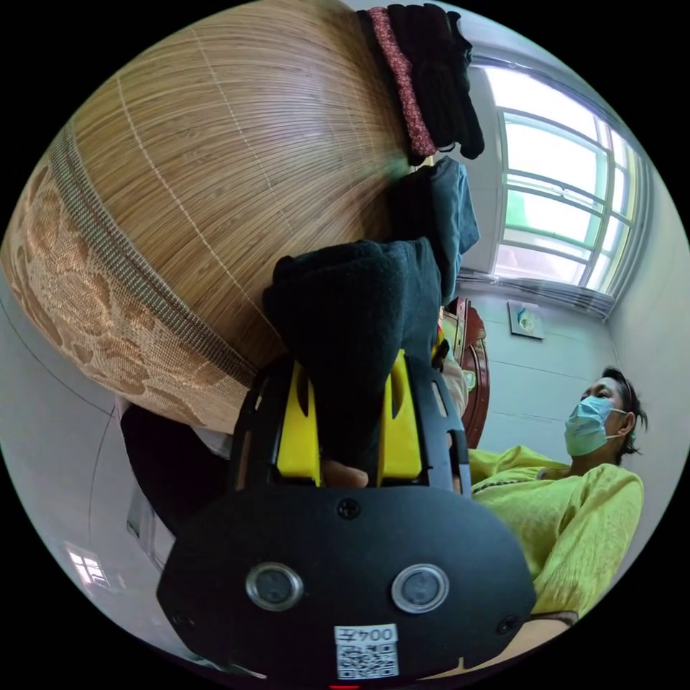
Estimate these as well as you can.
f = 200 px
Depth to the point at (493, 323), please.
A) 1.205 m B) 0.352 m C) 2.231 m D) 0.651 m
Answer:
C
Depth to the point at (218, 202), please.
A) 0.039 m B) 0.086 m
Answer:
B
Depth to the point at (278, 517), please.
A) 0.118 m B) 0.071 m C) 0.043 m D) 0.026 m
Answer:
C
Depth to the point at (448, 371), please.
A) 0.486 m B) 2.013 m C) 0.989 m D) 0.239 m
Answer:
C
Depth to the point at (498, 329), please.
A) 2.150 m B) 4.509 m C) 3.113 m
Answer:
A
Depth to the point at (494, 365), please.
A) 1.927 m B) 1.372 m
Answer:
A
